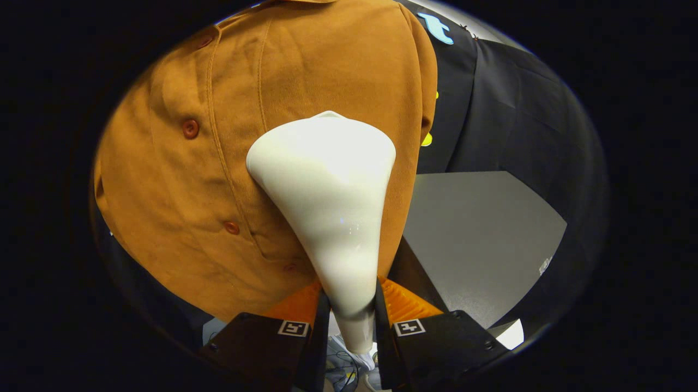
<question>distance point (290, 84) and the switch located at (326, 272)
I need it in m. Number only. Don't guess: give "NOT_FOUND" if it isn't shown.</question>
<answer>NOT_FOUND</answer>
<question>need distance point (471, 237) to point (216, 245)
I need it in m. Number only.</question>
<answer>0.298</answer>
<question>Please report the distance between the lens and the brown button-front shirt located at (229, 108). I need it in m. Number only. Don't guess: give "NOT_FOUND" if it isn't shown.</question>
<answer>0.077</answer>
